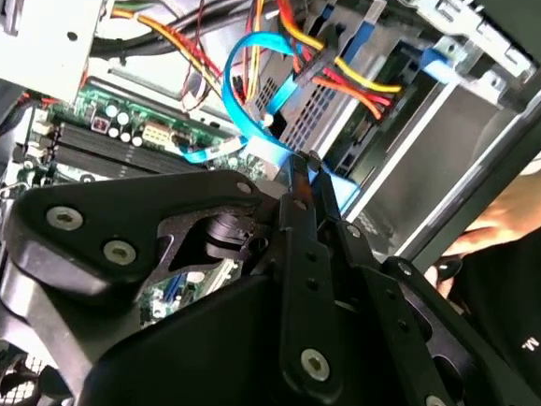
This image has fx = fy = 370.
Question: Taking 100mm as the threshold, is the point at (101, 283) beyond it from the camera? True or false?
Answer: false

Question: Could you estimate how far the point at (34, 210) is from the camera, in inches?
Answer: It's about 2.8in away.

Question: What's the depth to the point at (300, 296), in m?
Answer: 0.079m, roughly.

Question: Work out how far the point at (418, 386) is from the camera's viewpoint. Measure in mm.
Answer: 69mm or so.

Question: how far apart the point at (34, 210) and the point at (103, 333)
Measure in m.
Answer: roughly 0.027m

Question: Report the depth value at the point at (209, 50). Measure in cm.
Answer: Approximately 28.4cm.

